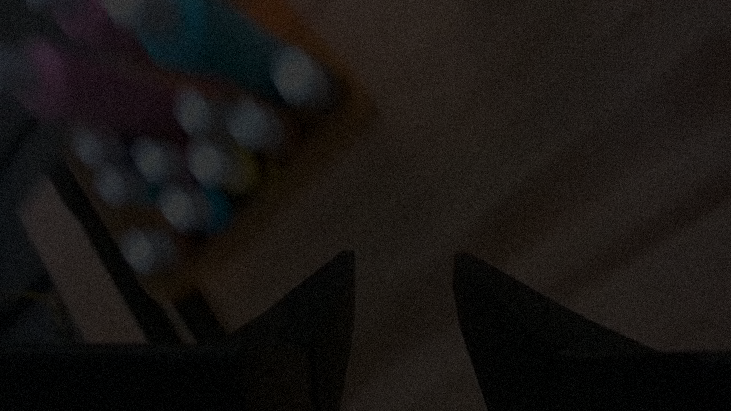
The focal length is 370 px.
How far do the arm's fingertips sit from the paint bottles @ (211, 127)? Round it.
That's about 20 cm.
